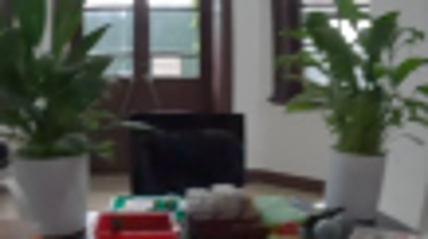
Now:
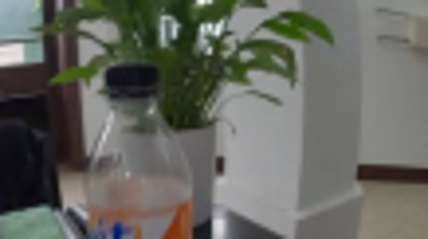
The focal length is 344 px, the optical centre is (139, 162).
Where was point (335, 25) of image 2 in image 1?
out of view
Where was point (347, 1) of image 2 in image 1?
out of view
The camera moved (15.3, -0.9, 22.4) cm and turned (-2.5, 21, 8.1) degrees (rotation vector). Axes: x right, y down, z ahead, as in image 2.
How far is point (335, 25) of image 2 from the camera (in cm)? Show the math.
Same point in image 1: out of view, so can't triangulate
Depth ~ 118.5 cm
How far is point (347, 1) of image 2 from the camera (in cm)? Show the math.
Same point in image 1: out of view, so can't triangulate
Depth ~ 120.2 cm
